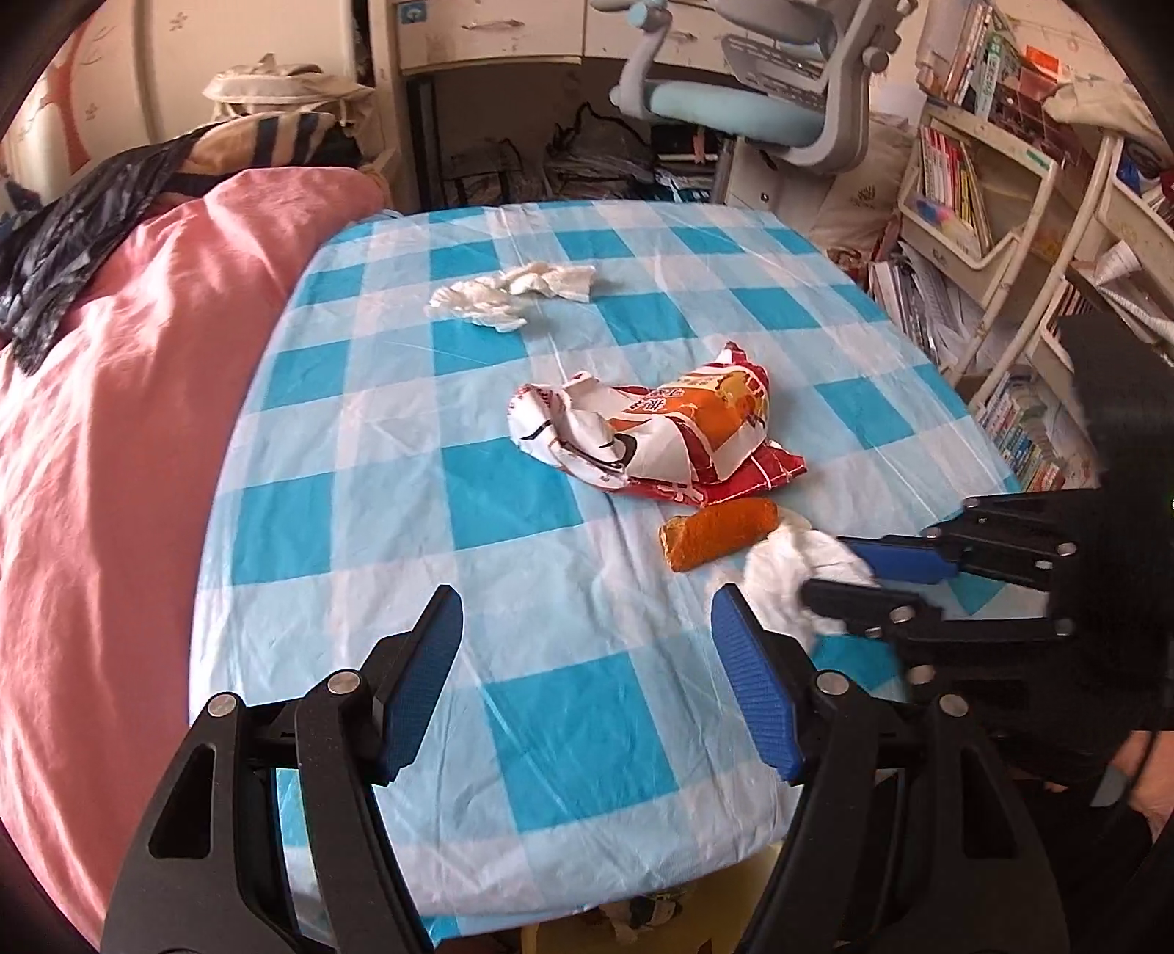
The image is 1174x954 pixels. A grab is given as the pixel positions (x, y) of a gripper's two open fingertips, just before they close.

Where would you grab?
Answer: [[428, 316], [542, 318]]

